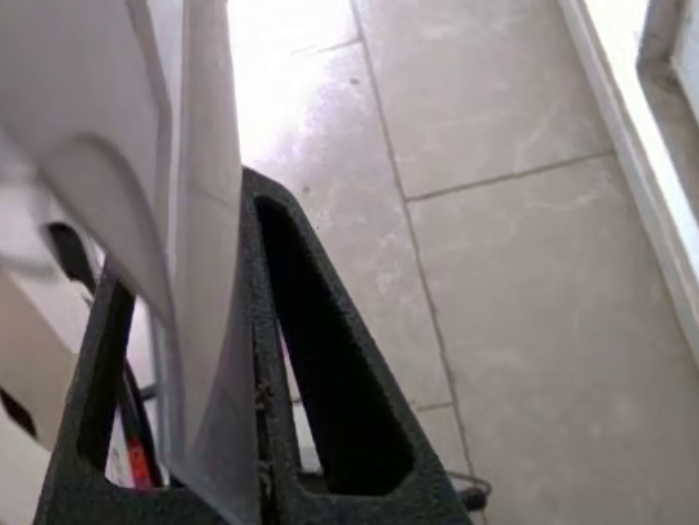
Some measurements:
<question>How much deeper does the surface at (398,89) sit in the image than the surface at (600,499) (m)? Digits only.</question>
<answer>0.26</answer>
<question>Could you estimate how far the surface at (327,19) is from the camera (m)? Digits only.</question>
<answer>1.60</answer>
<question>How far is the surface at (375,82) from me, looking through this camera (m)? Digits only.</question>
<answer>1.54</answer>
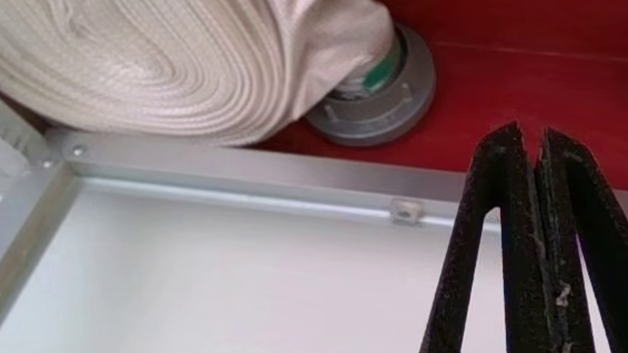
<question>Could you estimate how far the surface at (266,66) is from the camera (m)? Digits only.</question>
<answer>0.44</answer>
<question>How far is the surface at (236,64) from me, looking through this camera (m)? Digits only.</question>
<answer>0.44</answer>
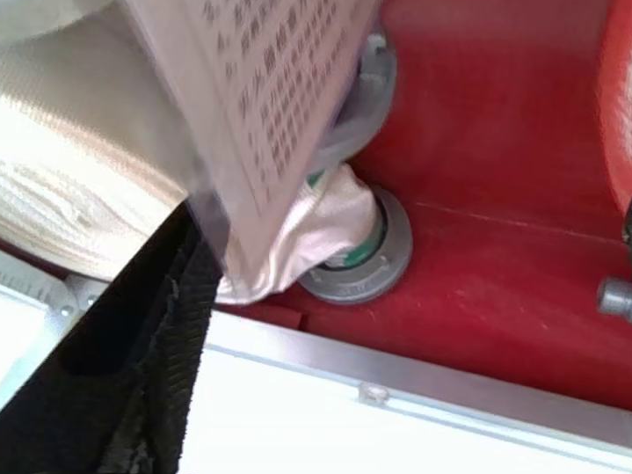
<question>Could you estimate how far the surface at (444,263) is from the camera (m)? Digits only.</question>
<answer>0.48</answer>
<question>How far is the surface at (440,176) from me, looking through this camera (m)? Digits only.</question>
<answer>0.45</answer>
